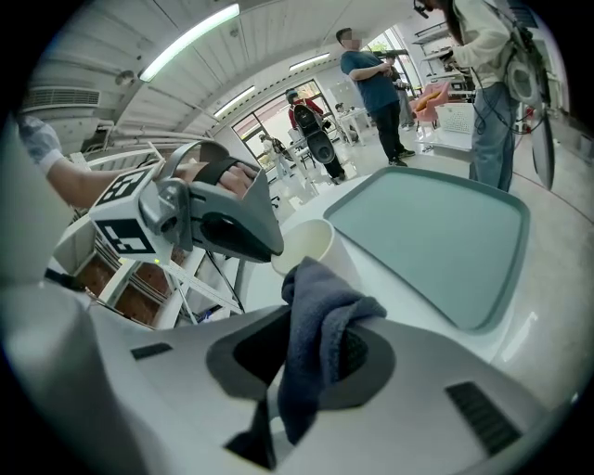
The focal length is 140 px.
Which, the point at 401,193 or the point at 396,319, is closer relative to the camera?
the point at 396,319

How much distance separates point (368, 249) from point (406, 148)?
2.452 metres

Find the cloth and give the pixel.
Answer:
[320,334]

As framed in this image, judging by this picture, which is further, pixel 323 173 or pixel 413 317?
pixel 323 173

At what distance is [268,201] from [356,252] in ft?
0.517

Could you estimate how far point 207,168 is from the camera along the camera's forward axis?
4.37 inches

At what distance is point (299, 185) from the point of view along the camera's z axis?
9.353 ft

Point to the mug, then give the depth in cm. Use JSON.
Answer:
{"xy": [312, 246], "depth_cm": 18.0}

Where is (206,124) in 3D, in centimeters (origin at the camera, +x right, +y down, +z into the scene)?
(-267.7, -311.5, 282.4)

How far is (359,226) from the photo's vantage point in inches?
9.94

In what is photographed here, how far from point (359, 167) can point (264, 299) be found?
2313mm

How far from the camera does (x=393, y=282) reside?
0.152 metres

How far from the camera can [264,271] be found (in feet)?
1.030

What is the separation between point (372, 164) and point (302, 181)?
4.951 feet

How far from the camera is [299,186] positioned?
280.3 cm

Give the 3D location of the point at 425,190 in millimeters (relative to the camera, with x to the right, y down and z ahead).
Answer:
(243, -90, 216)

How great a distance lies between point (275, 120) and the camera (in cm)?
348.3

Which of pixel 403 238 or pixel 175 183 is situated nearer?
pixel 175 183

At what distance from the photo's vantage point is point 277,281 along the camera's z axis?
0.267 m
